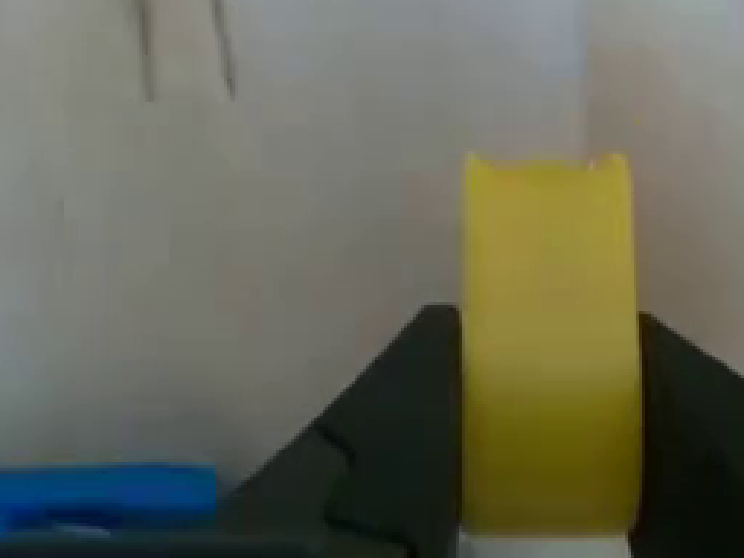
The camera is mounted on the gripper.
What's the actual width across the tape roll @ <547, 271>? 0.7 inches
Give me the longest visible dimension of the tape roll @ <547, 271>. 1.4 inches
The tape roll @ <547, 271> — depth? 3.6 inches
